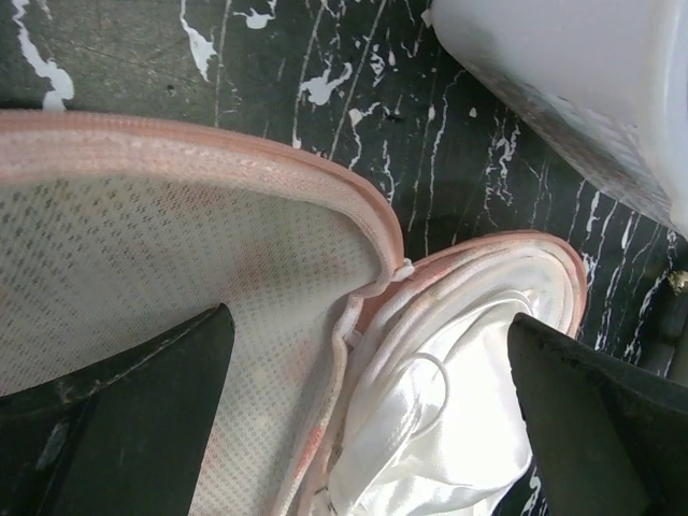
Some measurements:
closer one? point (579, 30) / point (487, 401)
point (579, 30)

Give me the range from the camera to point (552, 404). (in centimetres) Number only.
10.6

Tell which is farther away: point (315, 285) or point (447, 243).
point (447, 243)

